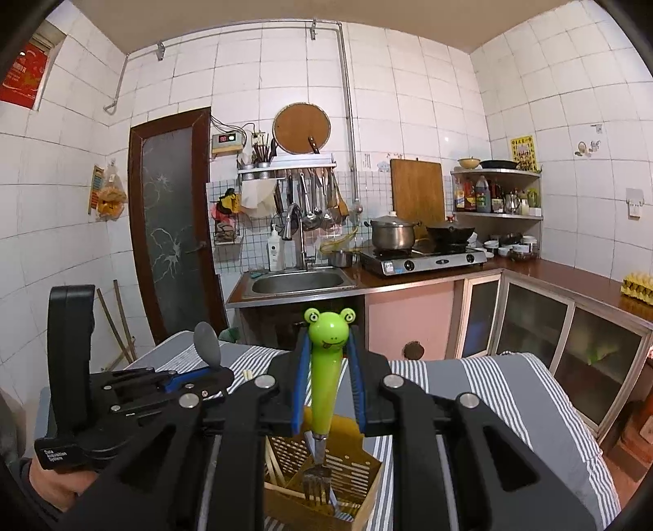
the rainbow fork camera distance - not visible
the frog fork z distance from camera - 0.12 m
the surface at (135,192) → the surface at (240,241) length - 0.88 m
